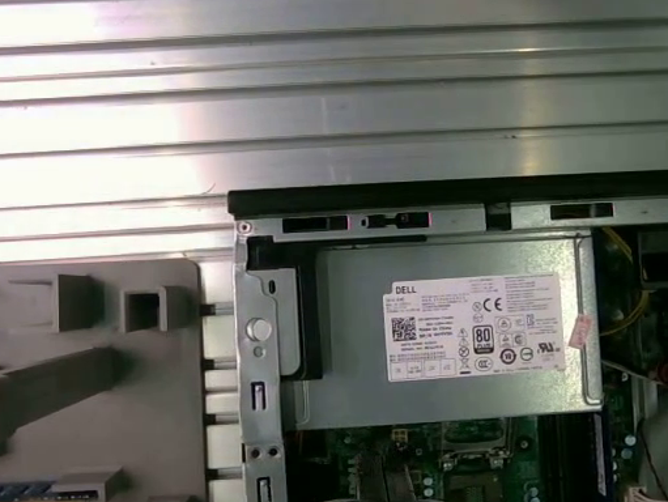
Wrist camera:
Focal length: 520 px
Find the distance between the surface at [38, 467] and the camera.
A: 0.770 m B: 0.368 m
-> B
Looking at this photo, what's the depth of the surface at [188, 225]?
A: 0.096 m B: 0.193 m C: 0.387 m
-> C
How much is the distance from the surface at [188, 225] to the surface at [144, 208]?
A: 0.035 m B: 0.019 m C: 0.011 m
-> A
